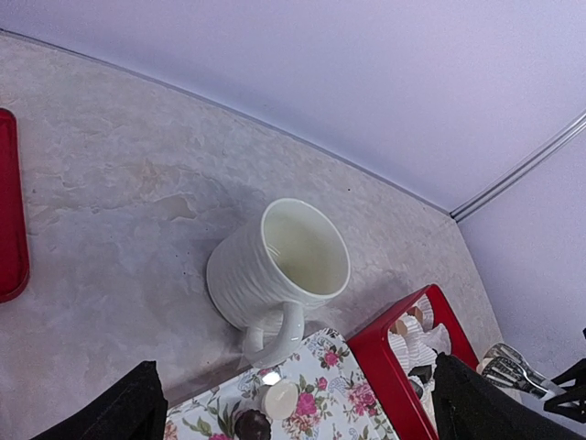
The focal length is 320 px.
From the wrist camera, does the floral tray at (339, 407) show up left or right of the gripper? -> Right
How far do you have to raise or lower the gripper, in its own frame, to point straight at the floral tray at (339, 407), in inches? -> 7.8 inches down
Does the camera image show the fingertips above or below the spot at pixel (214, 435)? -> Above
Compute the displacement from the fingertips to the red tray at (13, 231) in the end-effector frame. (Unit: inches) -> 8.2 inches to the left, then 0.1 inches up, then 3.7 inches forward
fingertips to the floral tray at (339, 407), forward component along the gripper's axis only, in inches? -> ~4.2 inches
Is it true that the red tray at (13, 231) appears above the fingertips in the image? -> Yes
